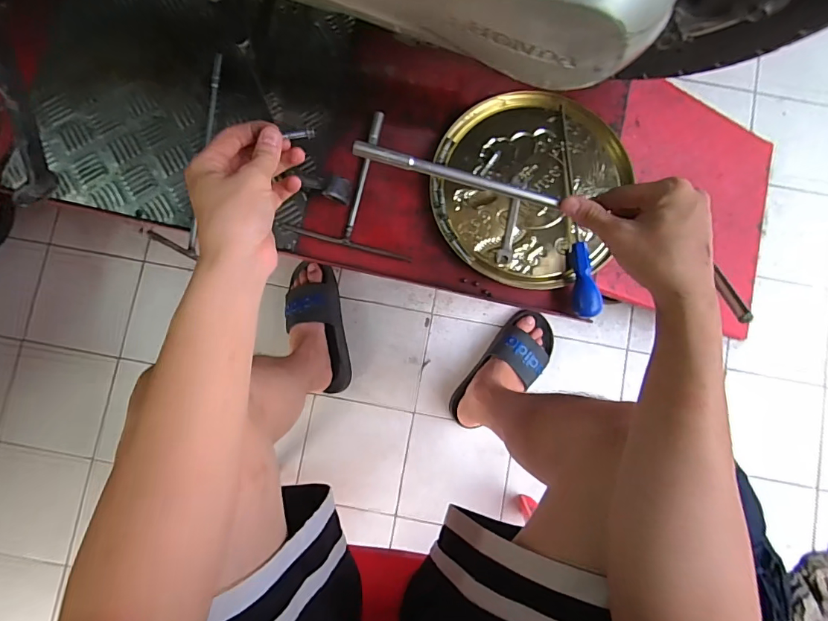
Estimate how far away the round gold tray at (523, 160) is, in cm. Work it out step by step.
Opposite edges: (430, 180), (634, 180)
Real size parallel to the image plane ≈ 26.9 cm
Size in the image = 634 − 430 = 204 px
Focal length ≈ 440 px
Depth = focal length × real size / size in the image = 440 × 26.9 / 204 = 58.0 cm
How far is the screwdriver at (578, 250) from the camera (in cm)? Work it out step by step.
Opposite edges: (564, 107), (588, 319)
Real size parallel to the image plane ≈ 27.5 cm
Size in the image = √((588 − 564)² + (319 − 107)²) = 213 px
Depth = focal length × real size / size in the image = 440 × 27.5 / 213 = 56.8 cm
